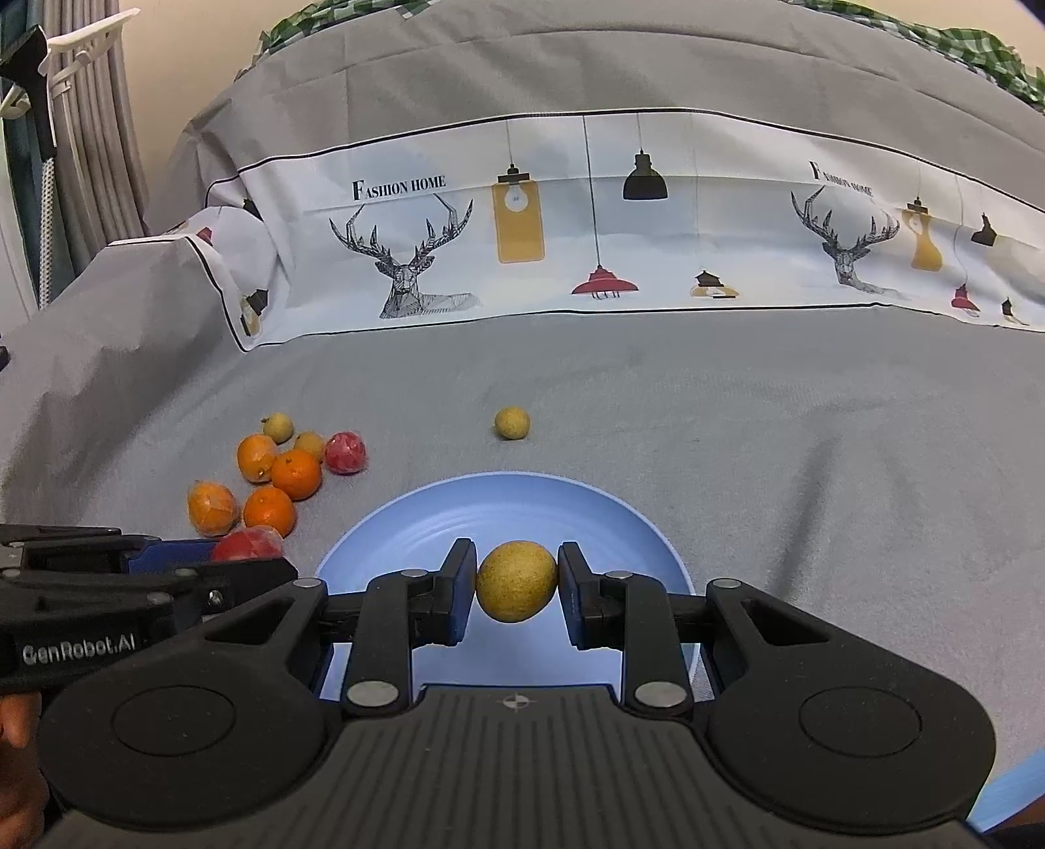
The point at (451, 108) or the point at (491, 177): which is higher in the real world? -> The point at (451, 108).
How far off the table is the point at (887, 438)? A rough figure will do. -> Approximately 0cm.
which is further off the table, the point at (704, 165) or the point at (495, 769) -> The point at (495, 769).
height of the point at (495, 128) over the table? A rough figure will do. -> Approximately 20cm.
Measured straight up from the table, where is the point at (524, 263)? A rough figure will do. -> Approximately 2cm.
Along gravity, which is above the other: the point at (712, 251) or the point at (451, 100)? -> The point at (451, 100).
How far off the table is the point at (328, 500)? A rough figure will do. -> Approximately 0cm.
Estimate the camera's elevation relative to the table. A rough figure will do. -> Approximately 24cm.
